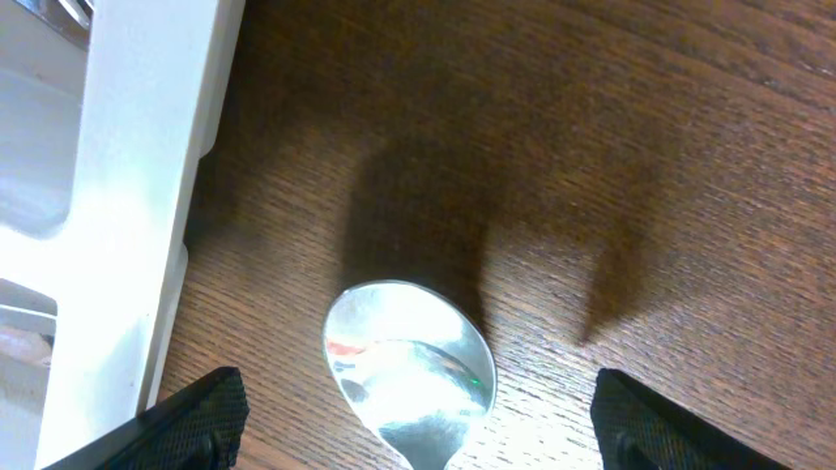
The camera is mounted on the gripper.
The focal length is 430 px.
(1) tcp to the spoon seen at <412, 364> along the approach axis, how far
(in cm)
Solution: 1.3
